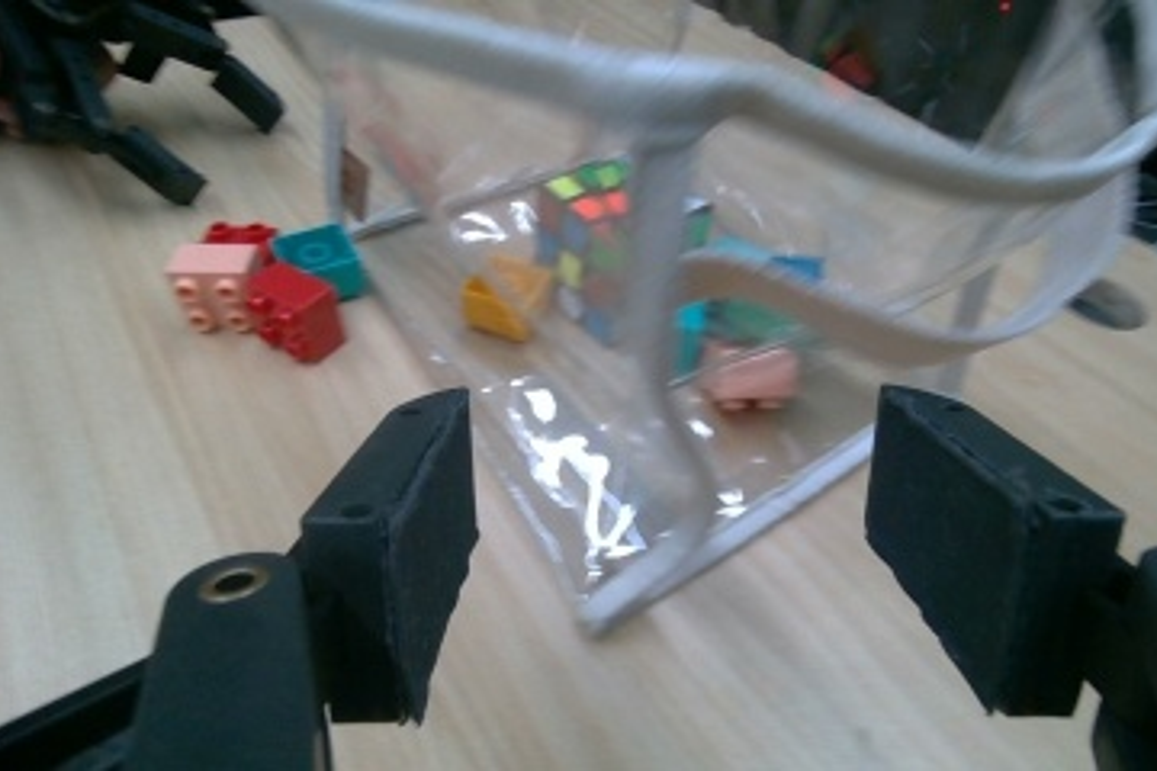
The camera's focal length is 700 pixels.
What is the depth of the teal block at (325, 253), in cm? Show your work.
True span ≈ 4.0 cm
Edge pixels: (294, 232), (364, 279)
Apparent span = √((364 − 294)² + (279 − 232)²) = 84 px
Depth = focal length × true span / apparent span = 700 × 4.0 / 84 = 33.3 cm
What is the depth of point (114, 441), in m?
0.262
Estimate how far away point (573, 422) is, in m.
0.291
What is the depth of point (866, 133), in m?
0.102
